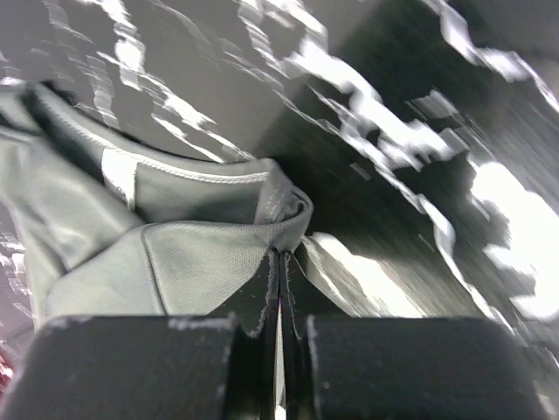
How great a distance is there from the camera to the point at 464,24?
0.350 feet

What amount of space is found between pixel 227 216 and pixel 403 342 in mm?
143

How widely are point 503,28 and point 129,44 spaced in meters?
0.15

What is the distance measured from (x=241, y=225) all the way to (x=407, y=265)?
0.07m

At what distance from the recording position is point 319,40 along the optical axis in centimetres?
12.6

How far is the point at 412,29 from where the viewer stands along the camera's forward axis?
0.369 feet

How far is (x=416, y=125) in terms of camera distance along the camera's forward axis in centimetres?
12.3

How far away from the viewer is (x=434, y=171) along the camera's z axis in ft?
0.41

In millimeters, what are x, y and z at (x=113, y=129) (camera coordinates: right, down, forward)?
(-92, -45, 184)

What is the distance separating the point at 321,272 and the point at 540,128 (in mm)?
100

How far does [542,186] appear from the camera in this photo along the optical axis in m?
0.11

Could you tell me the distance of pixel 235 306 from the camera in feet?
0.28

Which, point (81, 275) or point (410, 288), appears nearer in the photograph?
point (410, 288)

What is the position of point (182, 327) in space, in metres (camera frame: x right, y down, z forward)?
(-0.010, 0.011, 0.034)

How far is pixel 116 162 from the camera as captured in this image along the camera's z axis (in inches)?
7.35

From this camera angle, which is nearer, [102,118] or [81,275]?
[102,118]
